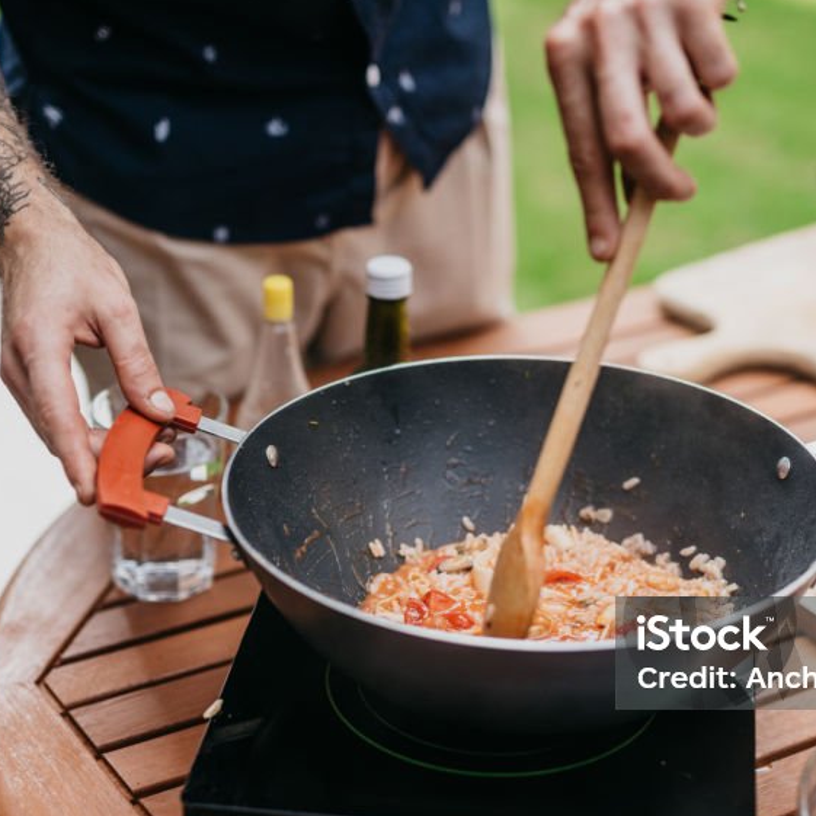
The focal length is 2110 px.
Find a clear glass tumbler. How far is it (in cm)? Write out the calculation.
Position in the image: (163, 543)
Endpoints: (121, 392), (170, 601)
Apparent size = √((170 - 121)² + (601 - 392)²) = 215 px
Real size ≈ 12.0 cm
Depth = focal length × real size / apparent size = 2110 × 12.0 / 215 = 117.8 cm
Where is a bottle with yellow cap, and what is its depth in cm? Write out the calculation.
Position in the image: (274, 357)
Endpoints: (250, 428), (285, 277)
Apparent size = √((285 - 250)² + (428 - 277)²) = 155 px
Real size ≈ 9.1 cm
Depth = focal length × real size / apparent size = 2110 × 9.1 / 155 = 123.9 cm
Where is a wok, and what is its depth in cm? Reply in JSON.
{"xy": [479, 476], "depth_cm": 115.2}
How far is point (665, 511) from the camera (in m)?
1.124
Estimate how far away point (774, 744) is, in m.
1.040
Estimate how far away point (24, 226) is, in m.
1.082
